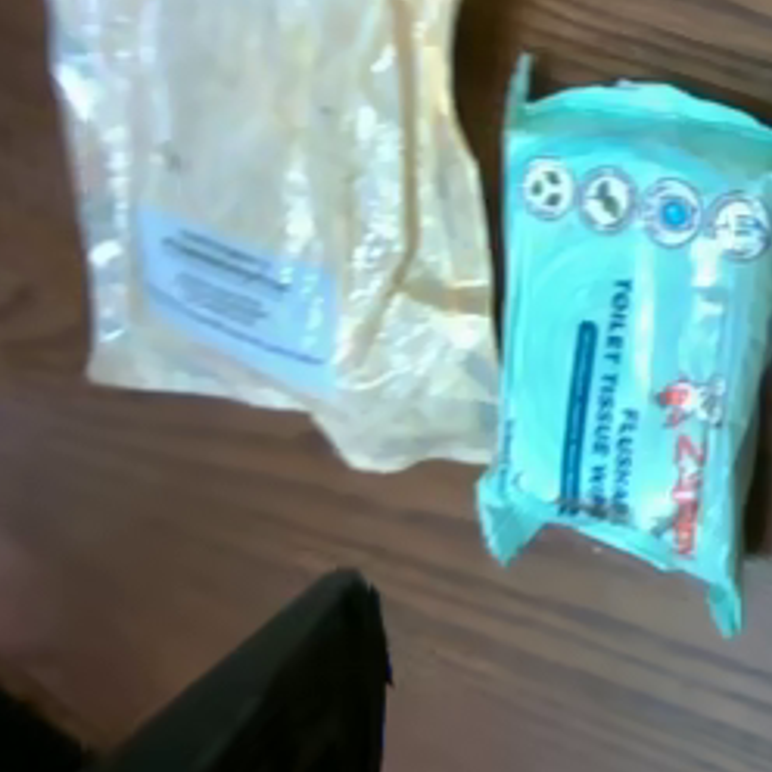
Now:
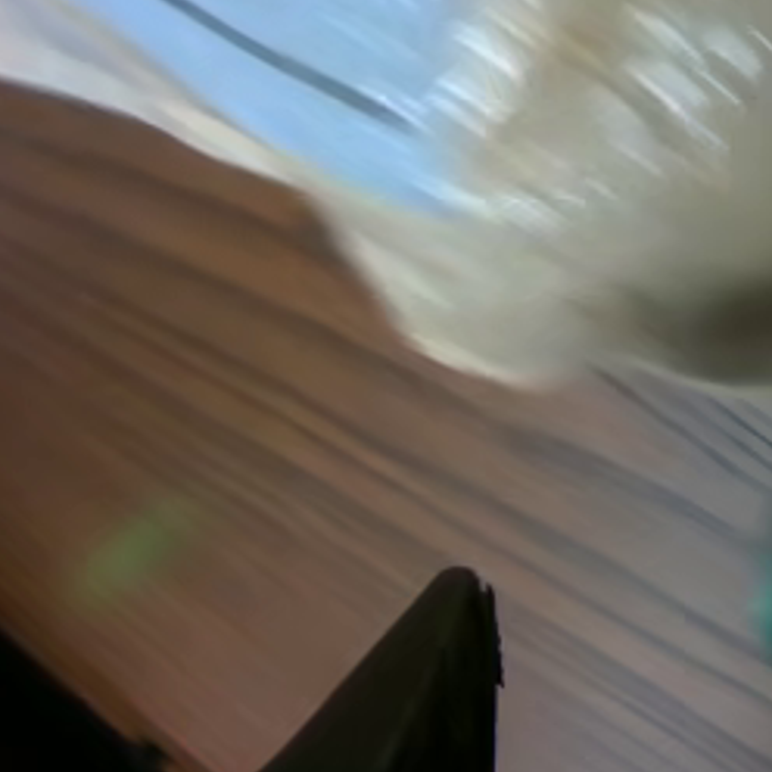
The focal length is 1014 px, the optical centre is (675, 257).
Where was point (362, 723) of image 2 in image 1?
on the gripper
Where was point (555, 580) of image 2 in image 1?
[442, 593]
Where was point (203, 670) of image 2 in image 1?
hidden
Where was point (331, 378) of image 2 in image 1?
[324, 513]
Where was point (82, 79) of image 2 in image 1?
[199, 384]
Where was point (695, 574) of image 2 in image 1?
[497, 563]
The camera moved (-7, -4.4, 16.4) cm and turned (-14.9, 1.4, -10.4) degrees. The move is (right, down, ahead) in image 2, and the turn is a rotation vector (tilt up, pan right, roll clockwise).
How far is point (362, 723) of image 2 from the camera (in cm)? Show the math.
In image 1: it moves with the camera, so can't triangulate
Depth ≈ 6.6 cm
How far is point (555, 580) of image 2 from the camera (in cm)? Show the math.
In image 1: (442, 593)
Lens distortion: small
Without the rotation = (442, 593) rotated by (14.9, -1.4, 10.4) degrees = (395, 273)
Shift in y = 273 - 580 = -307 px
Pixels from centre = 273 - 257 = 16 px
Depth = (focal length · move down - pixels from centre · move ahead) / shift = (1014 · (-4.4) - 16 · 16.4) / (-307) = (-4461.6 - 262.4) / (-307) = -4724 / (-307) = 15.4 cm
